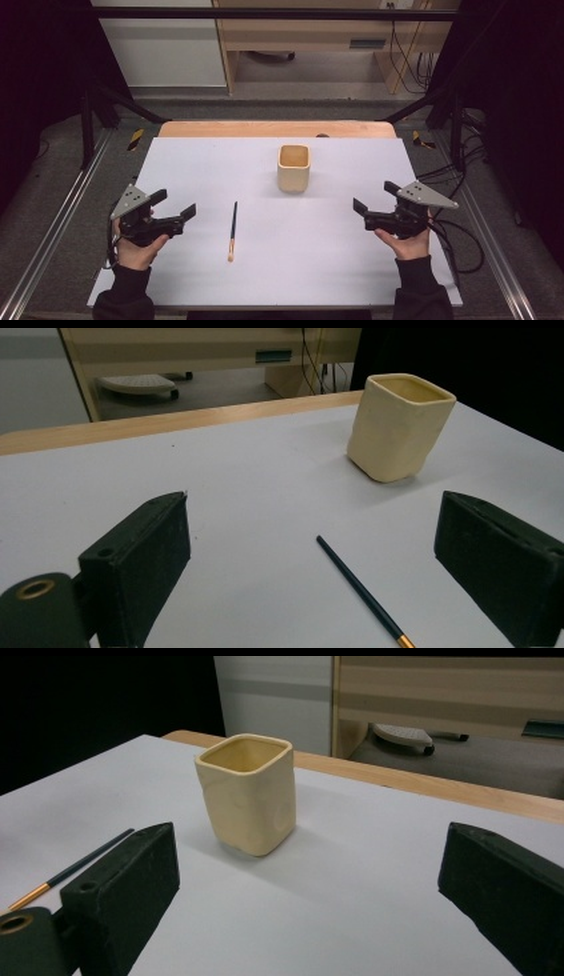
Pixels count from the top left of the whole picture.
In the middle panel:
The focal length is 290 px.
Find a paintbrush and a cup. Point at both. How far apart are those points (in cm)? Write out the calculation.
Paintbrush: at (362, 590), depth ≈ 23.8 cm
Cup: at (399, 427), depth ≈ 30.6 cm
Offset in the image plane ≈ 16.1 cm
Depth offset = 30.6 - 23.8 = 6.8 cm
Distance = sqrt(offset in the image plane^2 + depth offset^2) = sqrt(16.1^2 + 6.8^2) = 17.5 cm
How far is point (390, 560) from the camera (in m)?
0.272
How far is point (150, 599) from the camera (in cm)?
7.2
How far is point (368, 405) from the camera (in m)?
0.333
